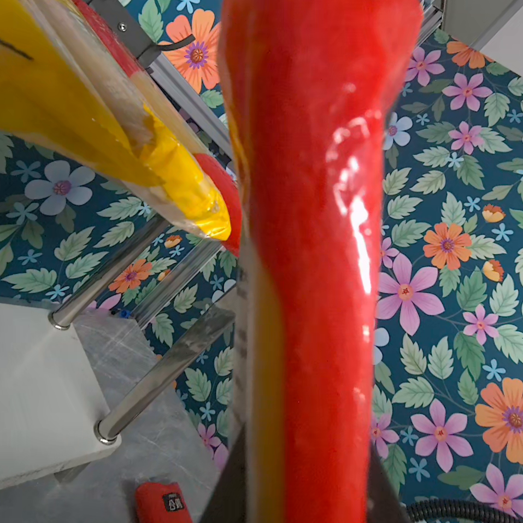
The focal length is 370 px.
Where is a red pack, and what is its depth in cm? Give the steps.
Pixel: (165, 522)
Edge pixels: (139, 518), (187, 507)
Span in the image = sqrt((187 - 139)^2 + (518 - 507)^2) = 49 px
True span: about 6.2 cm
Distance = focal length * true span / span in the image = 370 * 6.2 / 49 = 46.8 cm
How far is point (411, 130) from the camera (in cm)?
80.0
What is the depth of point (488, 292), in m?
0.67
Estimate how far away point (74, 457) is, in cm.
38.0
